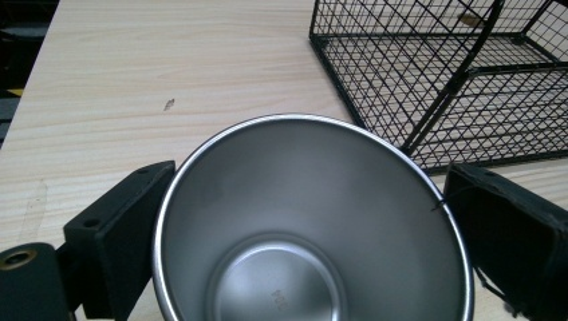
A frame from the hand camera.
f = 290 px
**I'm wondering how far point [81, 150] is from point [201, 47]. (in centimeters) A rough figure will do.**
Straight-line distance, point [201, 47] to point [81, 150]: 16 centimeters.

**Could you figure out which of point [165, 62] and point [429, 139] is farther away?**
Of point [165, 62] and point [429, 139], the camera is farther from point [165, 62].

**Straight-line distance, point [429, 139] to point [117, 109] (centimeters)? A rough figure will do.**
The Euclidean distance from point [429, 139] to point [117, 109] measures 26 centimeters.

